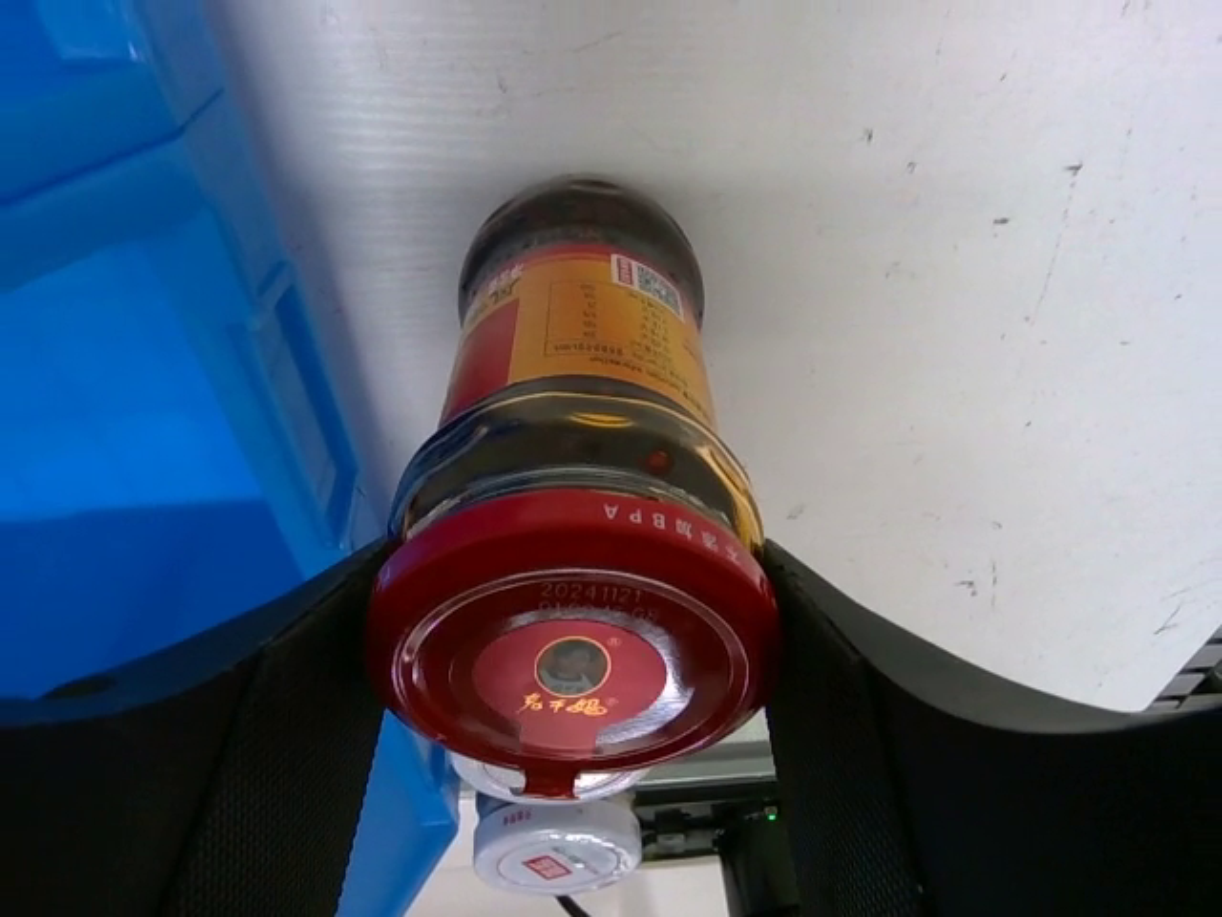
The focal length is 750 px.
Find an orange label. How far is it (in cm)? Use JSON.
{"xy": [575, 310], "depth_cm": 15.3}
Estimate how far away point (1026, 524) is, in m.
0.308
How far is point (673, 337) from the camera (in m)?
0.158
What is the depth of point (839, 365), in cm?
24.7
